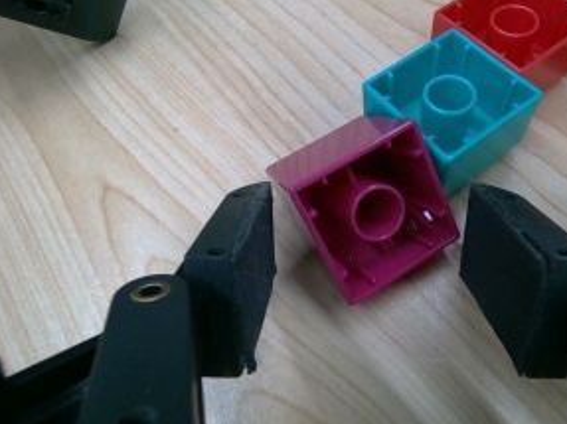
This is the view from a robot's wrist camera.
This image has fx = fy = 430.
depth reading for pixel (556, 119): 117mm.
pixel (562, 395) distance to camera: 87mm.
distance from pixel (111, 73) to pixel (60, 160): 38mm.
